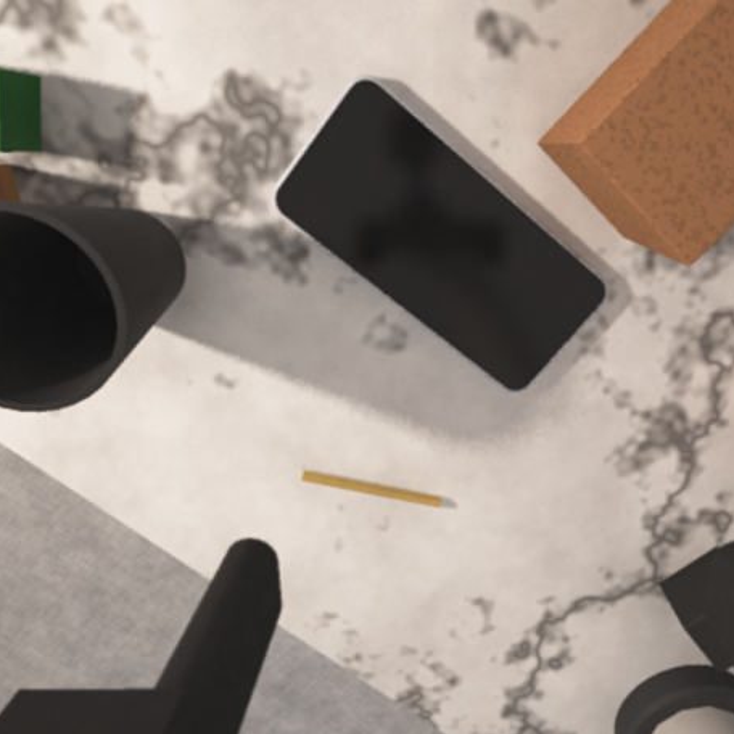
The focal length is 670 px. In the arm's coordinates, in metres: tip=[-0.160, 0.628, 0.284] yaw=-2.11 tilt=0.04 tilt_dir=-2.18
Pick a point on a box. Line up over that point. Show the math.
Box: at (709, 116)
Where the gripper would land: (447, 319)
Offset right in the picture ≈ 0.082 m
Offset up in the picture ≈ 0.089 m
Picture right, in the arm's axes = (cos(yaw), sin(yaw)) = (cos(-2.11), sin(-2.11)) = (-0.513, -0.858)
Picture up, in the arm's axes = (-sin(yaw), cos(yaw)) = (0.858, -0.513)
Move = offset right × picture right + offset up × picture up = 0.082 × (-0.513, -0.858) + 0.089 × (0.858, -0.513) = (0.034, -0.116) m
New position = tip + move = (-0.160, 0.628) + (0.034, -0.116) = (-0.126, 0.512) m
Distance to move = √(0.034² + (-0.116)²) = 0.121 m
Lined up to begin with (within 0.02 m)? 0.121 ≥ 0.02, so no
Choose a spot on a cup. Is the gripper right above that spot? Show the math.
Cup: at (50, 298)
Where the gripper would land: (447, 319)
Offset right in the picture ≈ -0.168 m
Offset up in the picture ≈ 0.015 m
Picture right, in the arm's axes = (cos(yaw), sin(yaw)) = (cos(-2.11), sin(-2.11)) = (-0.513, -0.858)
Picture up, in the arm's axes = (-sin(yaw), cos(yaw)) = (0.858, -0.513)
Move = offset right × picture right + offset up × picture up = -0.168 × (-0.513, -0.858) + 0.015 × (0.858, -0.513) = (0.099, 0.136) m
New position = tip + move = (-0.160, 0.628) + (0.099, 0.136) = (-0.061, 0.764) m
Distance to move = √(0.099² + 0.136²) = 0.168 m
Lined up (within 0.02 m)? 0.168 ≥ 0.02, so no
